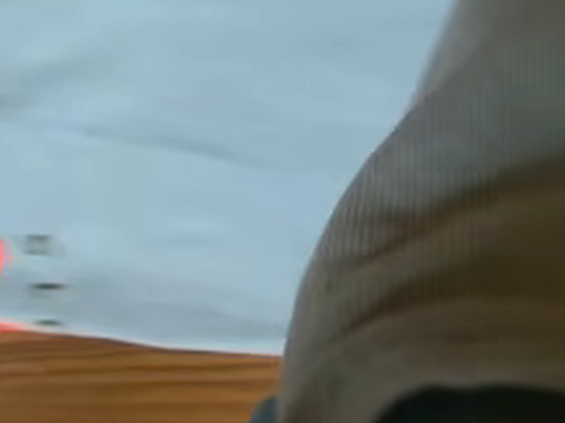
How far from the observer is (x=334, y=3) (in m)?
0.222

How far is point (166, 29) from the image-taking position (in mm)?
247

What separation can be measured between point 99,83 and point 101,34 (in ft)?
0.052

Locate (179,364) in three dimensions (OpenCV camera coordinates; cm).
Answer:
(-3.6, 5.4, 30.6)

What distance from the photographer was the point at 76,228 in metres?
0.296

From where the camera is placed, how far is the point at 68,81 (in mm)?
269

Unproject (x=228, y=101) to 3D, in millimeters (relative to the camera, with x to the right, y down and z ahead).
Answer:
(-16, -33, 247)

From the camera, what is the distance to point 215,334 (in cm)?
28.7

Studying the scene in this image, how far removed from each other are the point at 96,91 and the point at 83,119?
0.039 ft

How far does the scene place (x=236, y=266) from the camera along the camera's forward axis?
0.269 meters

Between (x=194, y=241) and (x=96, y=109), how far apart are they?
0.052 metres

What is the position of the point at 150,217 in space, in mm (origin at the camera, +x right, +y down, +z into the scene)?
(-43, 2, 277)

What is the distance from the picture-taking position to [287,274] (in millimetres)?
260

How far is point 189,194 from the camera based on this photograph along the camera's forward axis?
0.872ft

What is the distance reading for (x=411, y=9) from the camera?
0.699 ft

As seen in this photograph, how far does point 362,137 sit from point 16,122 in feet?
0.416
